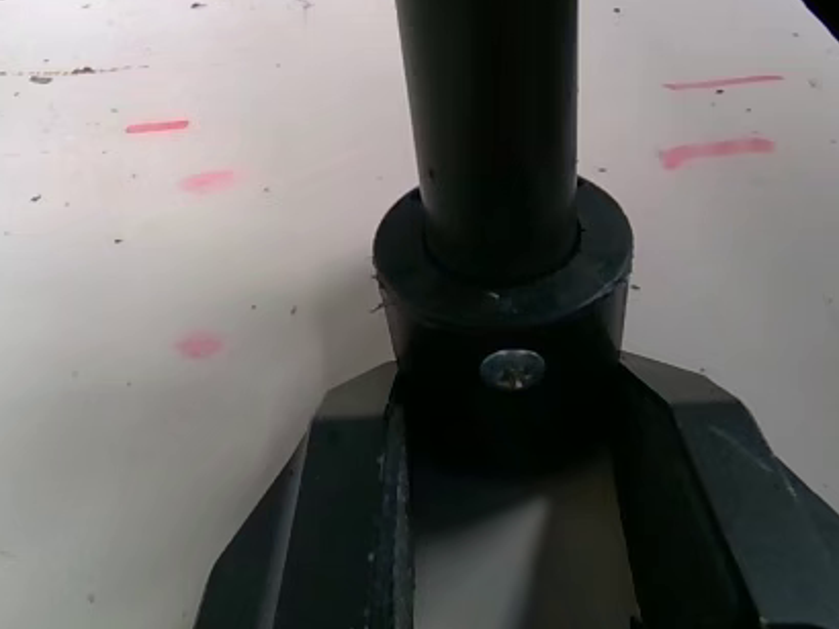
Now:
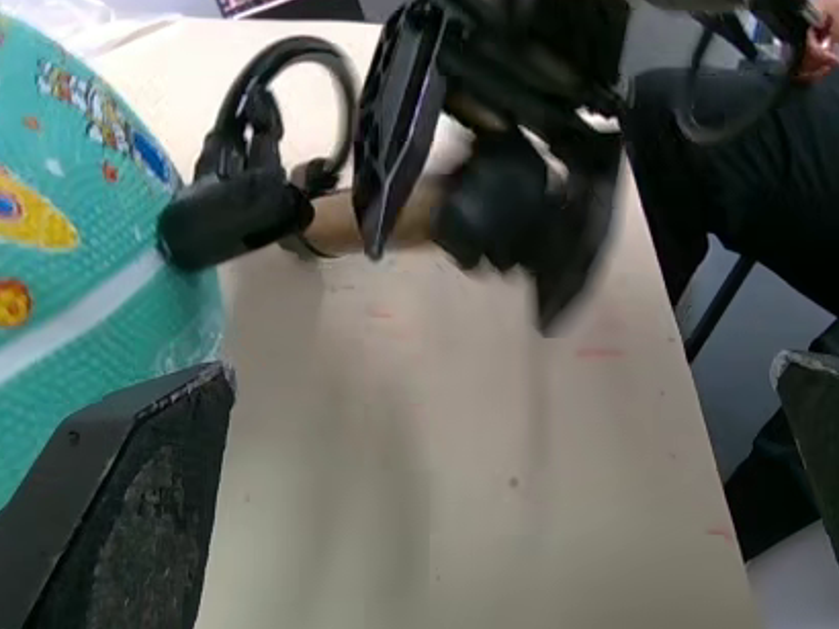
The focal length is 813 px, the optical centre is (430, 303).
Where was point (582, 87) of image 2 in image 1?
out of view
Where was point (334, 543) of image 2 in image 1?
out of view
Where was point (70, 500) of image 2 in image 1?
on the gripper
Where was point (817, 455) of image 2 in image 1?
on the gripper
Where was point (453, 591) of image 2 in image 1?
out of view
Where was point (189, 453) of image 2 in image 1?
on the gripper
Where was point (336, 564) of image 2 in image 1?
out of view
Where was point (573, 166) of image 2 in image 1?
out of view
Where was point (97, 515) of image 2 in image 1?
on the gripper
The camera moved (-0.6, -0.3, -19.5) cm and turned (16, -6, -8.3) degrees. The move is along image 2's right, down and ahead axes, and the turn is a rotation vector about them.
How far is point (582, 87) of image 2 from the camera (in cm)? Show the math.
Same point in image 1: out of view, so can't triangulate
Depth by eye ≈ 24.0 cm
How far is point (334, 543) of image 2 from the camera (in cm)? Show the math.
Same point in image 1: out of view, so can't triangulate
Depth by eye ≈ 24.1 cm
